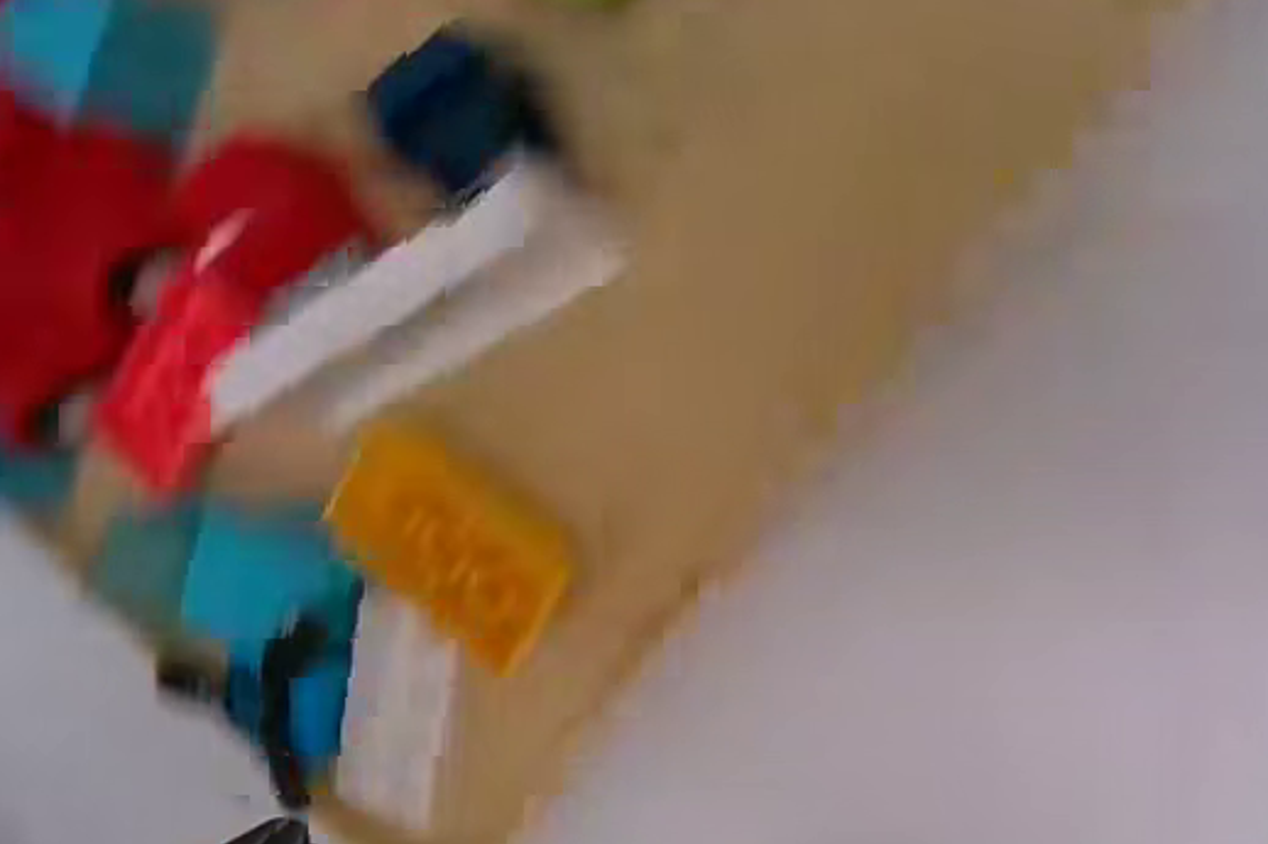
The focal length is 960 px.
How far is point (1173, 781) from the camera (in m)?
0.225
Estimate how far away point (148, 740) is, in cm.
31.4
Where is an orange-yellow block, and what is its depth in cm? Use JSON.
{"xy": [451, 541], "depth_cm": 24.7}
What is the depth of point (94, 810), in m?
0.326
